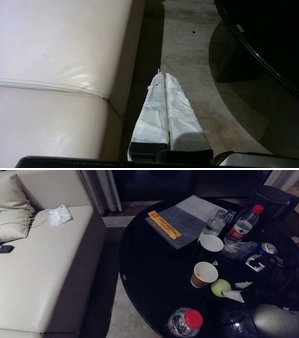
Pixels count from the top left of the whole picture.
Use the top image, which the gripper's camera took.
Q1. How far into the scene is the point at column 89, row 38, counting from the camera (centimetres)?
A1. about 35.7 centimetres

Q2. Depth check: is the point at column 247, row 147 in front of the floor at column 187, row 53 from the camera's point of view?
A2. yes

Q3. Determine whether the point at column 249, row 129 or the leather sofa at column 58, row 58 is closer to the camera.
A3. the leather sofa at column 58, row 58

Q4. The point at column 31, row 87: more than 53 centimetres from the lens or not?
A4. no

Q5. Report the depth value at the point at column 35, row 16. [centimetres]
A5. about 38.2 centimetres

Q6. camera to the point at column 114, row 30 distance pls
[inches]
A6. about 14.6 inches

